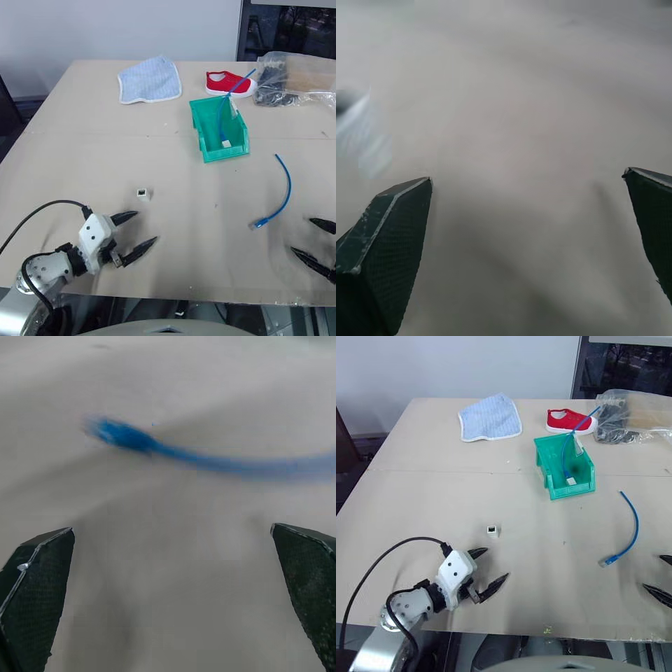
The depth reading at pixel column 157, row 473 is 135 millimetres.
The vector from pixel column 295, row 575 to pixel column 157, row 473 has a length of 74 millimetres.
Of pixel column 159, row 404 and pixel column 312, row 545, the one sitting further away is pixel column 159, row 404.
